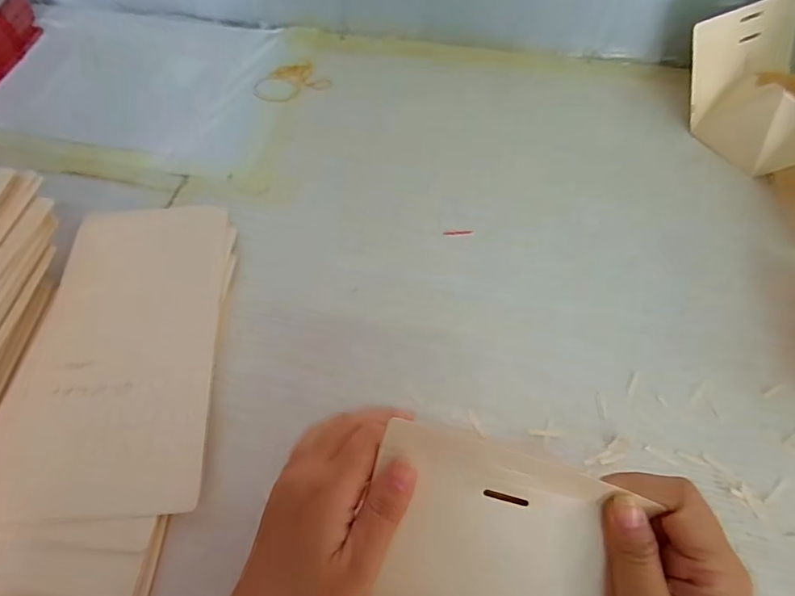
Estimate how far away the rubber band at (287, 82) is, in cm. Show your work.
Edge pixels: (260, 98), (327, 77)
Real size ≈ 8.1 cm
Size in the image = √((327 − 260)² + (98 − 77)²) = 70 px
Focal length ≈ 470 px
Depth = focal length × real size ÷ size in the image = 470 × 8.1 ÷ 70 = 54.4 cm
